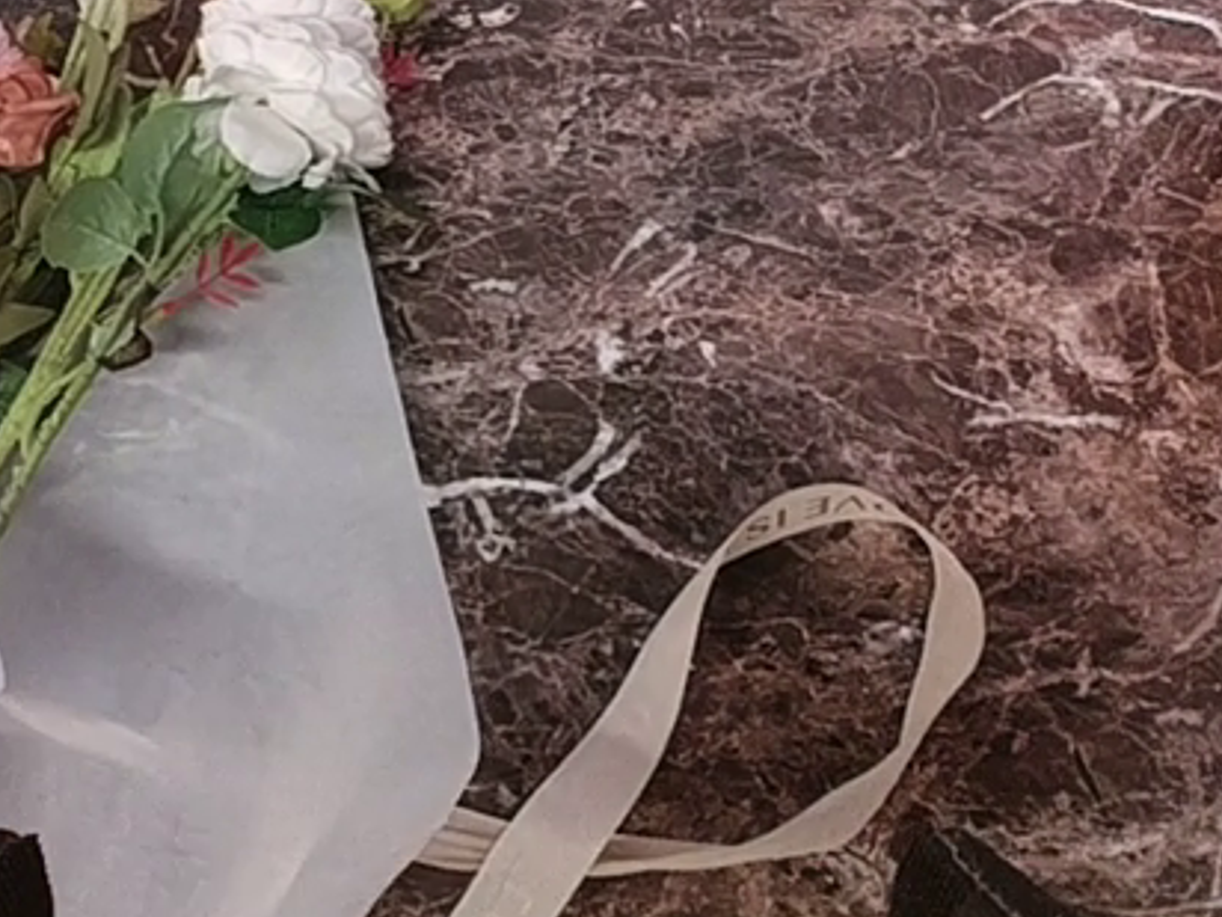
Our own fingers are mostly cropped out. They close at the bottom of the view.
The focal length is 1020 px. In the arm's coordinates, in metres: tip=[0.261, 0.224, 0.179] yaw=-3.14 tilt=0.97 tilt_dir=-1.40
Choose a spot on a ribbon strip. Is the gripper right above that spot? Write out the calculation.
Ribbon strip: pixel (532, 862)
Going straight down, the gripper lands at: (629, 896)
Error right in the picture ≈ -0.024 m
Error up in the picture ≈ 0.010 m
Picture right, in the arm's axes = (cos(yaw), sin(yaw)) = (cos(-3.14), sin(-3.14)) = (-1.000, -0.002)
Picture up, in the arm's axes = (-sin(yaw), cos(yaw)) = (0.002, -1.000)
Move = error right · picture right + error up · picture up = -0.024 · (-1.000, -0.002) + 0.010 · (0.002, -1.000) = (0.024, -0.010) m
Target = tip + move = (0.261, 0.224) + (0.024, -0.010) = (0.285, 0.214) m
Length of the move = √(0.024² + (-0.010)²) = 0.026 m
Lined up (within 0.02 m)? 0.026 ≥ 0.02, so no
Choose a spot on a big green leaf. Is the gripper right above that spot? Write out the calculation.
Big green leaf: pixel (90, 235)
Going straight down, the gripper lands at: (629, 896)
Error right in the picture ≈ -0.152 m
Error up in the picture ≈ 0.193 m
Picture right, in the arm's axes = (cos(yaw), sin(yaw)) = (cos(-3.14), sin(-3.14)) = (-1.000, -0.002)
Picture up, in the arm's axes = (-sin(yaw), cos(yaw)) = (0.002, -1.000)
Move = error right · picture right + error up · picture up = -0.152 · (-1.000, -0.002) + 0.193 · (0.002, -1.000) = (0.152, -0.193) m
Target = tip + move = (0.261, 0.224) + (0.152, -0.193) = (0.413, 0.031) m
Length of the move = √(0.152² + (-0.193)²) = 0.246 m
Lined up (within 0.02 m)? 0.246 ≥ 0.02, so no
